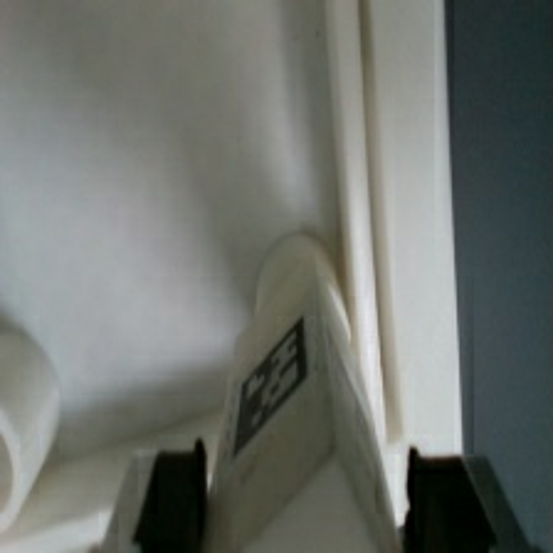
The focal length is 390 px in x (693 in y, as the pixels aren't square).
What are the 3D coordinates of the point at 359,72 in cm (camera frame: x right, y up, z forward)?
(2.3, 3.2, 11.3)

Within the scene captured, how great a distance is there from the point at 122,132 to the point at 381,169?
9.0cm

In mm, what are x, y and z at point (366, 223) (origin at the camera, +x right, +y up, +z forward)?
(27, 9, 121)

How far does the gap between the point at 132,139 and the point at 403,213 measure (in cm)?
9.5

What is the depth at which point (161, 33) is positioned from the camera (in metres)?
0.13

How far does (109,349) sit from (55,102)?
0.05 metres

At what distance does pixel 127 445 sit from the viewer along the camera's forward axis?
0.523 feet

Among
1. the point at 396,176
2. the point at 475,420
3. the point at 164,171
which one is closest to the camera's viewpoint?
the point at 396,176

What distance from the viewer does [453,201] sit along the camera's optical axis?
150 millimetres

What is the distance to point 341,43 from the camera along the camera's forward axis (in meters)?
0.11

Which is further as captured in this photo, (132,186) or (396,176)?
(132,186)

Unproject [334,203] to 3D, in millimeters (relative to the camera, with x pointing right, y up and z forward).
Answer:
(20, 14, 146)

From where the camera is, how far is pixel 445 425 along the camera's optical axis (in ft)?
0.44

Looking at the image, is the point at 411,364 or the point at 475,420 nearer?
the point at 411,364

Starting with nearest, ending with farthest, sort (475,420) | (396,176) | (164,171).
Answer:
(396,176) → (164,171) → (475,420)

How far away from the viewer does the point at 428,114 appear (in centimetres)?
11.6

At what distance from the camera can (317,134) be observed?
0.14m

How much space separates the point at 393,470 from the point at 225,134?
0.09 m

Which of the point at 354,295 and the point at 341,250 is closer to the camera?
the point at 354,295

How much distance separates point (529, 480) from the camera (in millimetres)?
174

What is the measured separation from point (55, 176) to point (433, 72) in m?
0.13

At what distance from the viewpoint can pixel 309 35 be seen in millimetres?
135

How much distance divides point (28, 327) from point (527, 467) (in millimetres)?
210
